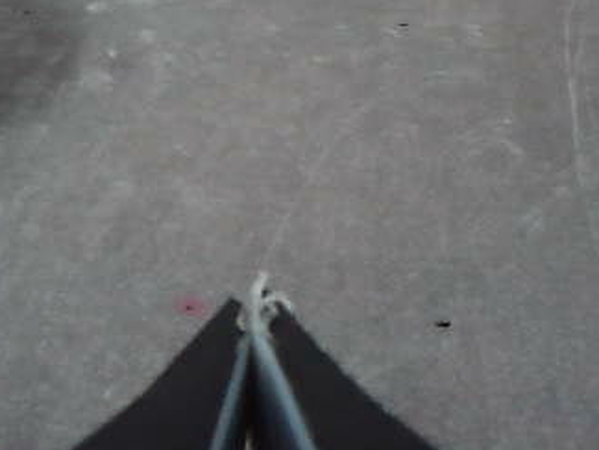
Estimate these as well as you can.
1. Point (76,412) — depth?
approximately 0.257 meters
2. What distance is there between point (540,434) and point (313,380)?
approximately 0.175 meters
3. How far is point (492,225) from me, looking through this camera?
approximately 0.335 meters
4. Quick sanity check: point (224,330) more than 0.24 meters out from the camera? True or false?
false
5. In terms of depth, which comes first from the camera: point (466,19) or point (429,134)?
point (429,134)
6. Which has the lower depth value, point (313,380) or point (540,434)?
point (313,380)
